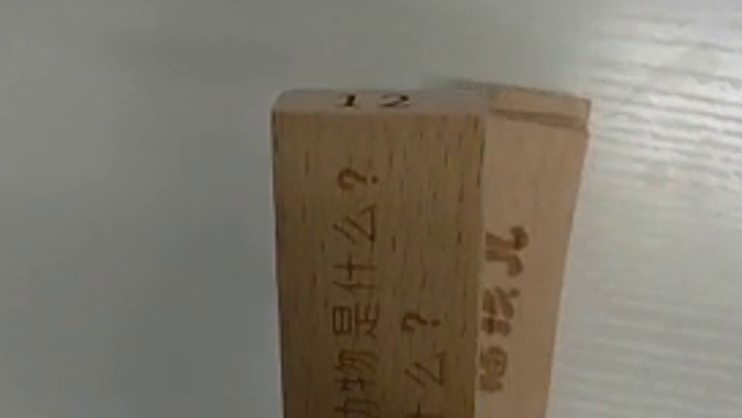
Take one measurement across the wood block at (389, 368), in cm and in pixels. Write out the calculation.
Real size ≈ 2.4 cm
Opposite edges: (282, 368), (473, 368)
Apparent size = 473 − 282 = 191 px
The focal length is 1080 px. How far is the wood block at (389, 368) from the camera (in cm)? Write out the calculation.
Depth = focal length × real size / apparent size = 1080 × 2.4 / 191 = 13.6 cm
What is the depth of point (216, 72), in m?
0.261
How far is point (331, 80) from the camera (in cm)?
25.9
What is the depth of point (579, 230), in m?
0.262
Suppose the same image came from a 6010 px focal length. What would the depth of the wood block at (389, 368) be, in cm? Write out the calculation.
Depth = focal length × real size / apparent size = 6010 × 2.4 / 191 = 75.5 cm
